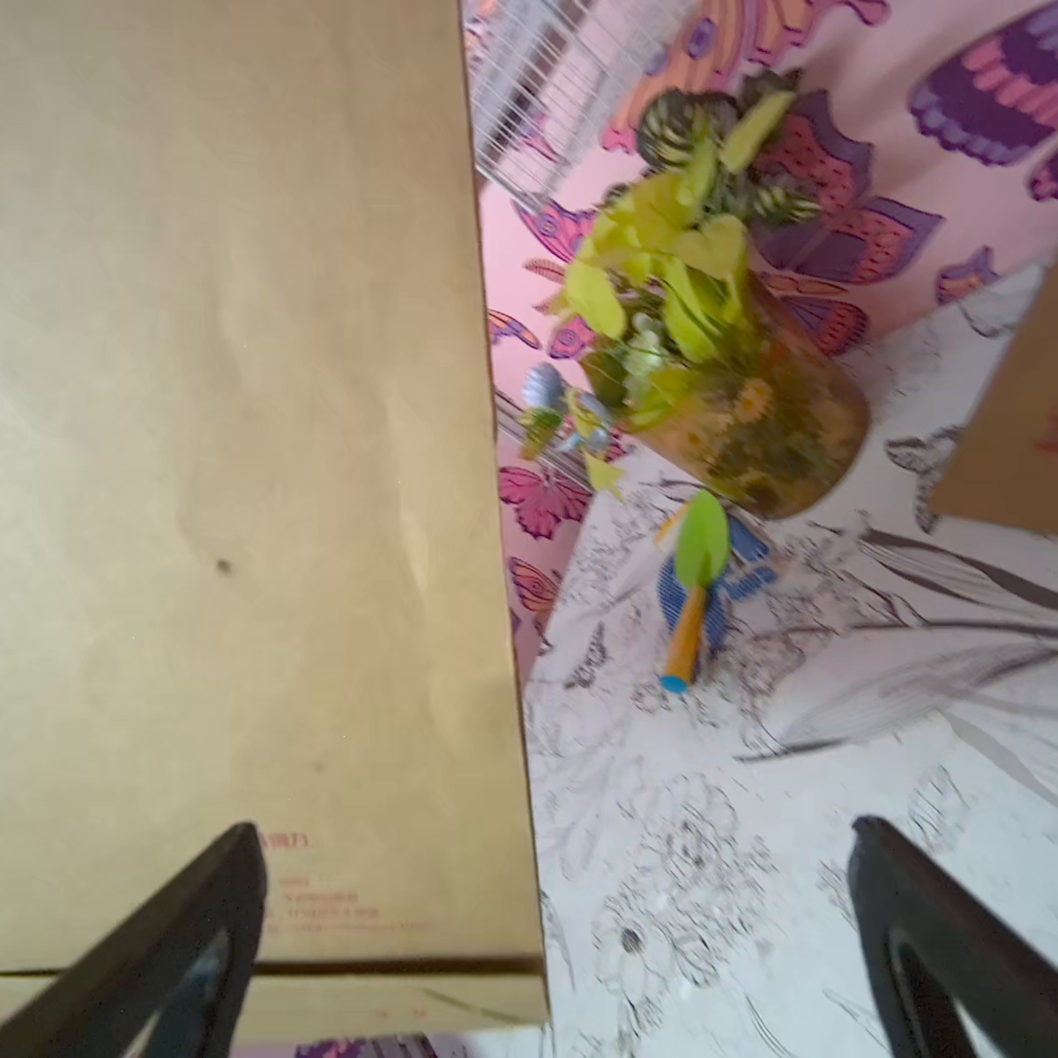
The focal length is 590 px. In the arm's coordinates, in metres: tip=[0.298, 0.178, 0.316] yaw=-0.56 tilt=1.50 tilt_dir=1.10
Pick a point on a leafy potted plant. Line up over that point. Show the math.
Leafy potted plant: pixel (711, 376)
Where the gripper would land: right of the picture
Gap right in the picture ≈ 0.011 m (as if seen from straight overhead; perspective puts the point's pixel left of the landing spot)
Gap up in the picture ≈ 0.408 m
Picture right, in the arm's axes = (cos(yaw), sin(yaw)) = (cos(-0.56), sin(-0.56)) = (0.847, -0.531)
Picture up, in the arm's axes = (-sin(yaw), cos(yaw)) = (0.531, 0.847)
Move = gap right × picture right + gap up × picture up = 0.011 × (0.847, -0.531) + 0.408 × (0.531, 0.847) = (0.226, 0.340) m
Goal = tip + move = (0.298, 0.178) + (0.226, 0.340) = (0.524, 0.518) m
Length of the move = √(0.226² + 0.340²) = 0.408 m
Lined up before moving (within 0.02 m)? 0.408 ≥ 0.02, so no
